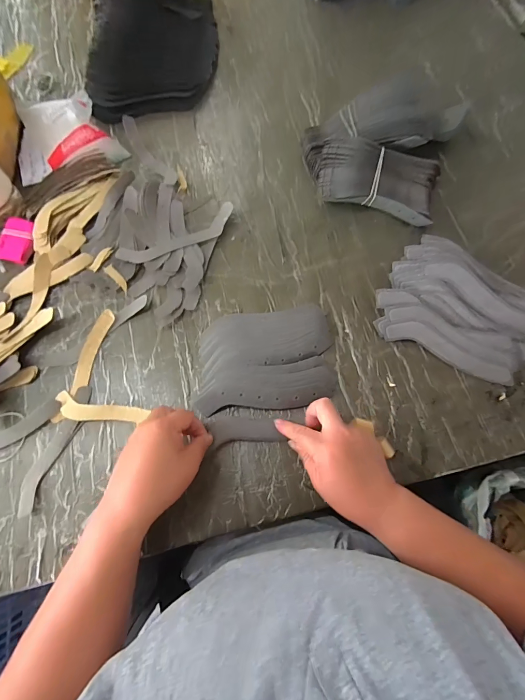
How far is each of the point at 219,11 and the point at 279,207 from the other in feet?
1.600

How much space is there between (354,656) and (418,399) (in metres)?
0.281

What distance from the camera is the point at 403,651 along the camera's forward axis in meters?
0.197

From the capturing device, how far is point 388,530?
30.9cm

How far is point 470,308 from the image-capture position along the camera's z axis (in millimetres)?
423

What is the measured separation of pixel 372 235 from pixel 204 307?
0.893 ft

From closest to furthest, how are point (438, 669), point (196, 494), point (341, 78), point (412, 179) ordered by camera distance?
point (438, 669), point (196, 494), point (412, 179), point (341, 78)

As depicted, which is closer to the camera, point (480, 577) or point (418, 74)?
point (480, 577)

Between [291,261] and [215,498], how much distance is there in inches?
13.05

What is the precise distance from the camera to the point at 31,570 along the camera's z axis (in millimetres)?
356

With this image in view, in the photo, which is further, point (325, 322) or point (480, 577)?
point (325, 322)

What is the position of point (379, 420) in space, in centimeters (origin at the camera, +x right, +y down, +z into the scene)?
(14.3, 8.6, 40.3)

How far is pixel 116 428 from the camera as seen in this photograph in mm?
407

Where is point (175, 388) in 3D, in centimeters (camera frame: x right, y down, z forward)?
(-11.2, 4.9, 42.2)

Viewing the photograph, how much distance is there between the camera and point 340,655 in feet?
0.663

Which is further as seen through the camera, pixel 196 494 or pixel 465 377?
pixel 465 377

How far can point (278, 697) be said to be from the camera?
0.186 meters

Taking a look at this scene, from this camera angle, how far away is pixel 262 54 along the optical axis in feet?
2.046

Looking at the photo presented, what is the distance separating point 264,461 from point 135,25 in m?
0.719

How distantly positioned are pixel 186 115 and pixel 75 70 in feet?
0.796

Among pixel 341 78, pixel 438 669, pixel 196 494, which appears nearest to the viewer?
pixel 438 669

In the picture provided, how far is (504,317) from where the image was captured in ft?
1.357

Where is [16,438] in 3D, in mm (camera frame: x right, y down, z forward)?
(-299, 108, 400)
